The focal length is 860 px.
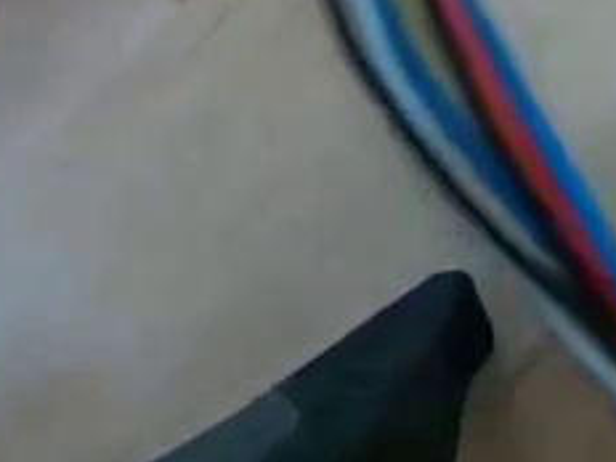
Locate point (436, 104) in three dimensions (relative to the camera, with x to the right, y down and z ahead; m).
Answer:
(0.014, -0.014, 0.095)

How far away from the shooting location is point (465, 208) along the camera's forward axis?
96 mm

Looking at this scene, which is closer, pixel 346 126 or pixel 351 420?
pixel 351 420

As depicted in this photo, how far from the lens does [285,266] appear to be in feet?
0.319

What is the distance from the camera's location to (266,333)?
0.321 ft

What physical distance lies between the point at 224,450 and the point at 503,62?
0.052 meters

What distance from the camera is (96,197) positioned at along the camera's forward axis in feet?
0.324

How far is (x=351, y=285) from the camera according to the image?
0.097m

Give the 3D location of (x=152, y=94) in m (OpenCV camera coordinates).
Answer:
(-0.016, -0.015, 0.098)

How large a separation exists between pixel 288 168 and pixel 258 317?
0.016 meters

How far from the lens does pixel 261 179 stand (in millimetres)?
97

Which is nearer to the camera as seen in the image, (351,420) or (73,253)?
(351,420)

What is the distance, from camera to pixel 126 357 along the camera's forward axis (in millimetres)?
99

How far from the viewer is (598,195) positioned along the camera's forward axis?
9.4 cm

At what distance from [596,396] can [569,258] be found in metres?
0.016

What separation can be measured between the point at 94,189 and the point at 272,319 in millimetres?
23

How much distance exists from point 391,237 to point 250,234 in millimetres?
15

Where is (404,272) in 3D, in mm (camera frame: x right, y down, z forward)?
(11, 5, 96)

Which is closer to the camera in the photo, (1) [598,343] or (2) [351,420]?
(2) [351,420]

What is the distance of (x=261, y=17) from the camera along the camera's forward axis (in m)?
0.096

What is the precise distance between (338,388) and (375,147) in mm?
31
